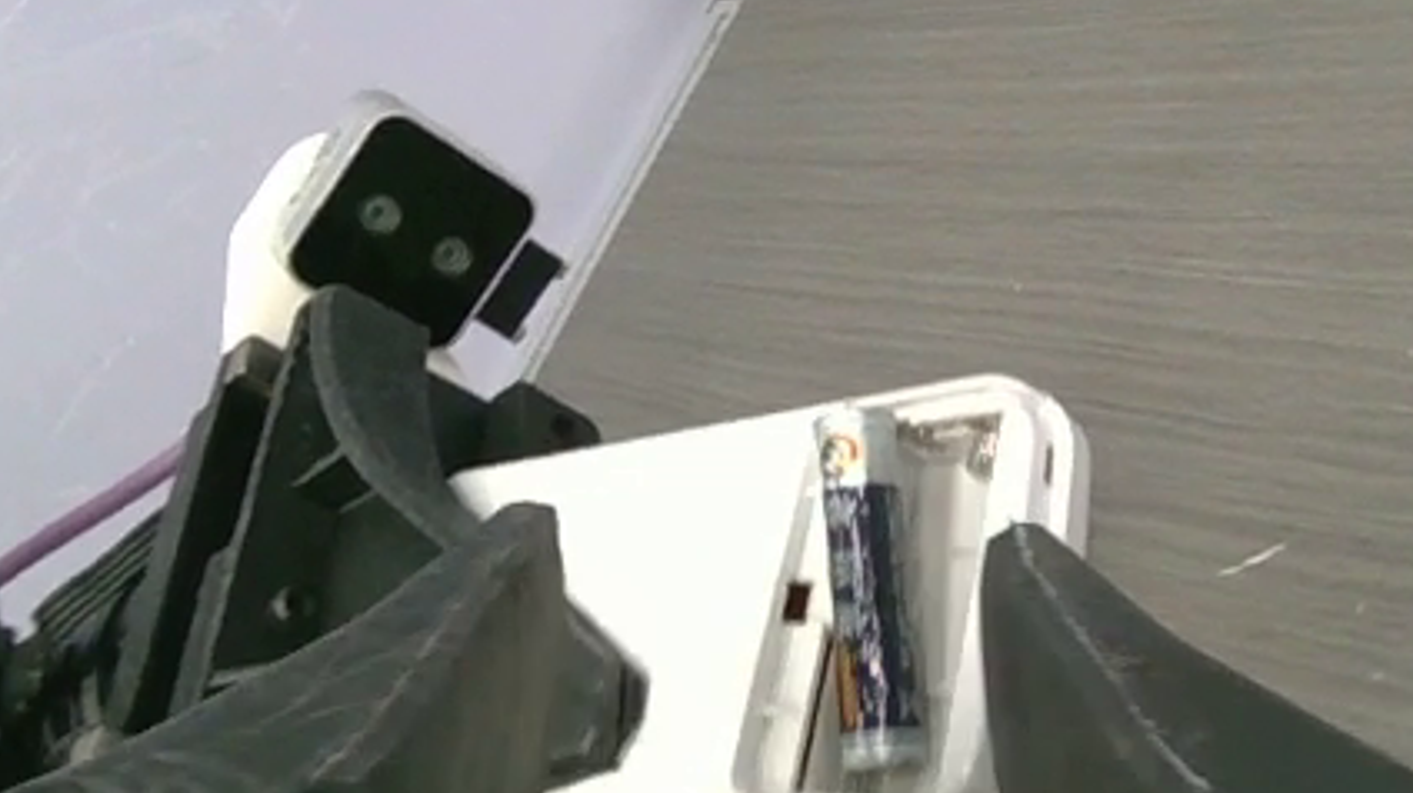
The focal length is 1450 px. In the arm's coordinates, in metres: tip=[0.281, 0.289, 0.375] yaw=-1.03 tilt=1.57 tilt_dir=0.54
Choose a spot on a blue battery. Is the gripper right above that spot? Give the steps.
Blue battery: at (874, 634)
Where the gripper would land: (865, 629)
Offset right in the image ≈ 0.002 m
Offset up in the image ≈ -0.001 m
Image right, in the arm's axes = (cos(yaw), sin(yaw)) = (cos(-1.03), sin(-1.03)) = (0.515, -0.857)
Image up, in the arm's axes = (-sin(yaw), cos(yaw)) = (0.857, 0.515)
Move = offset right × image right + offset up × image up = 0.002 × (0.515, -0.857) + (-0.001) × (0.857, 0.515) = (0.000, -0.002) m
Goal = tip + move = (0.281, 0.289) + (0.000, -0.002) = (0.281, 0.287) m
Distance to move = √(0.000² + (-0.002)²) = 0.002 m
Lined up (within 0.02 m)? 0.002 < 0.02, so yes
